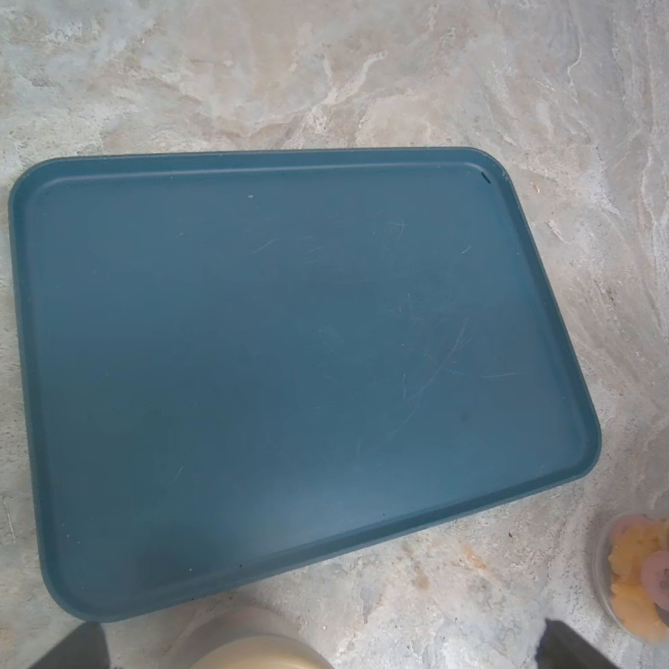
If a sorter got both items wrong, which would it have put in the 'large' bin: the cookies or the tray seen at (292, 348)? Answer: The cookies.
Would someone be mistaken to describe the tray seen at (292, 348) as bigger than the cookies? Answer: No.
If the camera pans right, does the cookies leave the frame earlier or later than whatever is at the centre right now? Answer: Later.
